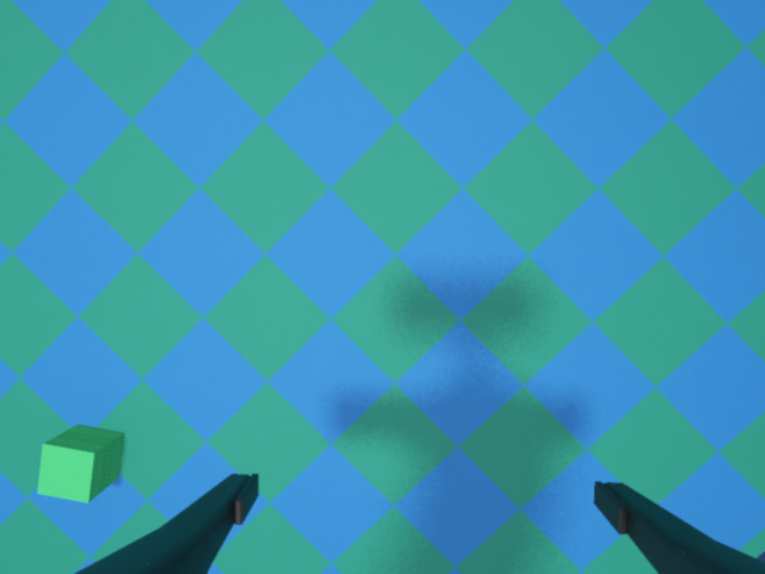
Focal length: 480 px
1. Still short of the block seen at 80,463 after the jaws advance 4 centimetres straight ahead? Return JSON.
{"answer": true}
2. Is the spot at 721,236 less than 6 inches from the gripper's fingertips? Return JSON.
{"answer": false}
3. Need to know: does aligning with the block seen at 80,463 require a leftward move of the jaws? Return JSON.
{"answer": true}
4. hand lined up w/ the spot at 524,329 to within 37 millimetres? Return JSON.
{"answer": false}
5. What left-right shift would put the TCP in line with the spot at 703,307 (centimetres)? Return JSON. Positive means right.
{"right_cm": 16.0}
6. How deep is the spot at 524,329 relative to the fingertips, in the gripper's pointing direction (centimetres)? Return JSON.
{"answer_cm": 13.5}
